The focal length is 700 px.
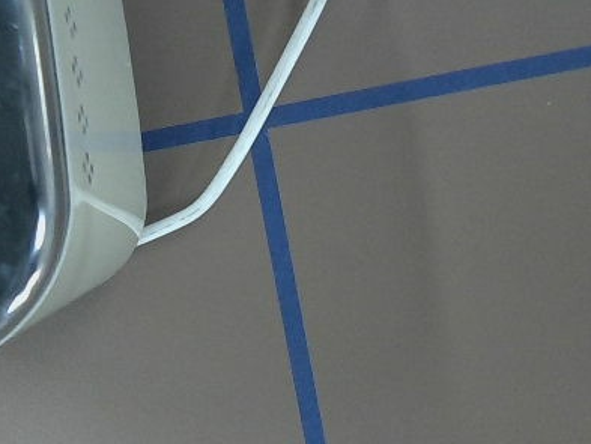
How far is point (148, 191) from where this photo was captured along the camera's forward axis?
34.0cm

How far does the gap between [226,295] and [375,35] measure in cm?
14.6

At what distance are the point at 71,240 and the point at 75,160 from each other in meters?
0.020

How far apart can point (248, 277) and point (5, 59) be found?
0.204m

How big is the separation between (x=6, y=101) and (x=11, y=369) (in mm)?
220

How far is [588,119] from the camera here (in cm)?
35.7

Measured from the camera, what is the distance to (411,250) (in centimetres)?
35.2

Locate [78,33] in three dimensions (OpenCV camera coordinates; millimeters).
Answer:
(-63, -55, 201)

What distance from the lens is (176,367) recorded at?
0.344 metres

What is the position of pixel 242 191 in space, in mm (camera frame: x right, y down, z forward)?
(-26, -15, 344)

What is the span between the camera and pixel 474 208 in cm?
35.4

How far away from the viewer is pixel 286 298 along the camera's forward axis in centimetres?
34.8

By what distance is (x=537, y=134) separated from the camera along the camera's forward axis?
0.355m

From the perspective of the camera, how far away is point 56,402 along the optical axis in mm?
340
